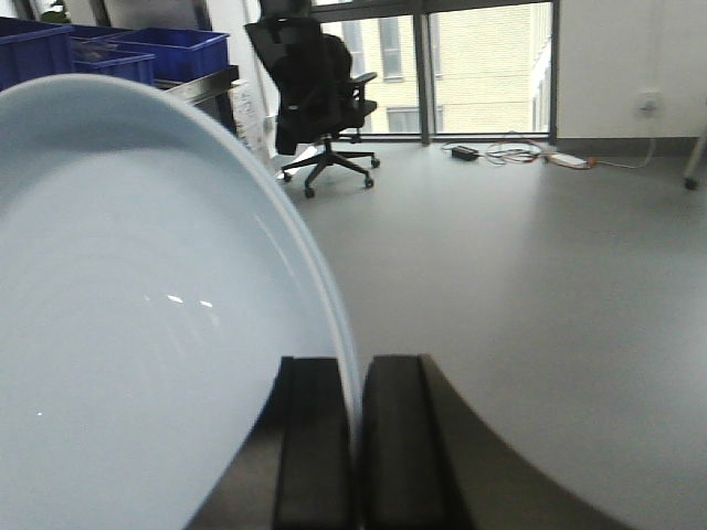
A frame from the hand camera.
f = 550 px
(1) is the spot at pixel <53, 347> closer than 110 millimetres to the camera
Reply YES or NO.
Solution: NO
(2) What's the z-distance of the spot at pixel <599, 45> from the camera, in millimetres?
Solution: I'd estimate 2982 millimetres.
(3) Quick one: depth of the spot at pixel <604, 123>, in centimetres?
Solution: Roughly 312.6 centimetres from the viewpoint.
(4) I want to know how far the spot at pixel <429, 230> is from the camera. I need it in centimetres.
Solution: Close to 259.8 centimetres.
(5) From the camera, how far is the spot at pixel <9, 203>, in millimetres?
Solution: 160 millimetres from the camera.
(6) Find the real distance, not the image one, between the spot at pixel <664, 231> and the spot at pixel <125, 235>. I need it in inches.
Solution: roughly 98.9 inches
